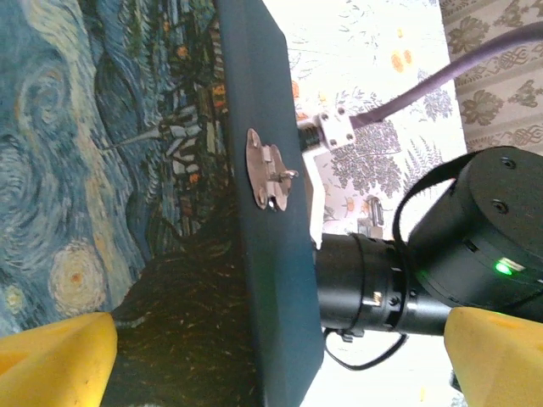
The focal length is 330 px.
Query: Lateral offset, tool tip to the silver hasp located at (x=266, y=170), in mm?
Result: 4 mm to the left.
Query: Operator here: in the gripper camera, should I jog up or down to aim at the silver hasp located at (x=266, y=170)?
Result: Up.
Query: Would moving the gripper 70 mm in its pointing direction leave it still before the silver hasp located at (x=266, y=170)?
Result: Nope.
